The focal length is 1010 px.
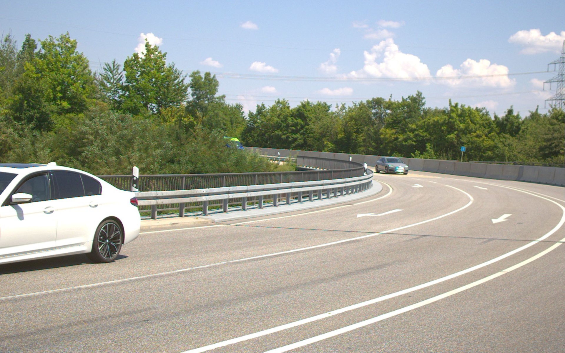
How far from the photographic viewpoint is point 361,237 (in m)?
21.7

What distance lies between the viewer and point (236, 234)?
2146cm

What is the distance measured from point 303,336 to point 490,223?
19.2m

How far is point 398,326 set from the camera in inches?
394

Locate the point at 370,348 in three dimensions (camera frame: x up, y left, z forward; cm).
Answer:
(-153, -79, 886)

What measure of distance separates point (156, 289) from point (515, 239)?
11820 mm

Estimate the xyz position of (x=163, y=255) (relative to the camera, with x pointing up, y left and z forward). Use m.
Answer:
(-1.37, 1.95, 16.79)

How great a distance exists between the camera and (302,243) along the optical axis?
2005 centimetres

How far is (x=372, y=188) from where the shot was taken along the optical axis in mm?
46405

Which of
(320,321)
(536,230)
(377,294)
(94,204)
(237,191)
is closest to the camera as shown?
(320,321)

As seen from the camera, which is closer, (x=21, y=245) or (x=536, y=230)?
(x=21, y=245)

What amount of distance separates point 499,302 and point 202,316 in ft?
12.4

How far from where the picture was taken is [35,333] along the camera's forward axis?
9.29m

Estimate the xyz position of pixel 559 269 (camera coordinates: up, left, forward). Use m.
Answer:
(-1.54, -4.47, 16.16)

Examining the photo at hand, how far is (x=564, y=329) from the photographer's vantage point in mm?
10141

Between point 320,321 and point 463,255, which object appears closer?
point 320,321

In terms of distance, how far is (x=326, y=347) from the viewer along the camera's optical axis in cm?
875

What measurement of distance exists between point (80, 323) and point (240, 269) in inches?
216

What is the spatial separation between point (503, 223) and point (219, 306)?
17.7 metres

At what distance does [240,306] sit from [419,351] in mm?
2986

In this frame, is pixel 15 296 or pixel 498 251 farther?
pixel 498 251

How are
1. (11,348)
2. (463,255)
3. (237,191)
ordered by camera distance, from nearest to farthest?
(11,348), (463,255), (237,191)

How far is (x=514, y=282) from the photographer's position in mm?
14303
